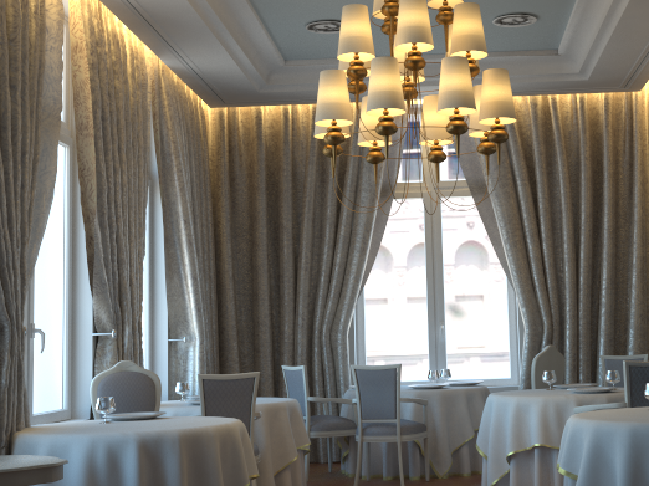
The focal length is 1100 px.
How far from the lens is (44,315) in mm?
9198

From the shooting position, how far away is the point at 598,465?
19.7ft

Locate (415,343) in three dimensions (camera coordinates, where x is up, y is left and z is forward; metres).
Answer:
(-1.75, -1.59, 19.17)

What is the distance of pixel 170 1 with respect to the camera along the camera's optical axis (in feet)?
29.1

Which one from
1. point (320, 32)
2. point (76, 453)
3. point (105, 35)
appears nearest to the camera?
point (76, 453)

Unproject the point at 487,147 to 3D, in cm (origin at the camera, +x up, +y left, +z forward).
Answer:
(68, -117, 780)

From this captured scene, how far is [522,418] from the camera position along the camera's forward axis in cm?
894

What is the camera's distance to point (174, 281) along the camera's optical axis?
11.4m

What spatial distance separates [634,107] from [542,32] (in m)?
2.12

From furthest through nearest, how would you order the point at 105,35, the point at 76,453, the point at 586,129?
the point at 586,129 > the point at 105,35 > the point at 76,453

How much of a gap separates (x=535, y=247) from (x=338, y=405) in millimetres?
2799

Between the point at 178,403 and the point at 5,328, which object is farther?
the point at 178,403

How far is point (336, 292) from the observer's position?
12385 millimetres

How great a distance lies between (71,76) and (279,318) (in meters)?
4.38

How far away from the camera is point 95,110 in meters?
8.92

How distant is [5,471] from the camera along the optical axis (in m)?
5.37

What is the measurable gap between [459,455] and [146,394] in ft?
12.1

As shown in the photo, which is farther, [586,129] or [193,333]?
[586,129]

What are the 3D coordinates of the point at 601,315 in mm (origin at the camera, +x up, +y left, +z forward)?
(-802, -3067, 12075)

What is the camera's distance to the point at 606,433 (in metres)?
6.00

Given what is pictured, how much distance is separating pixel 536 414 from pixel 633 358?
94.9 inches

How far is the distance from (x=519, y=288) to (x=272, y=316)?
283cm
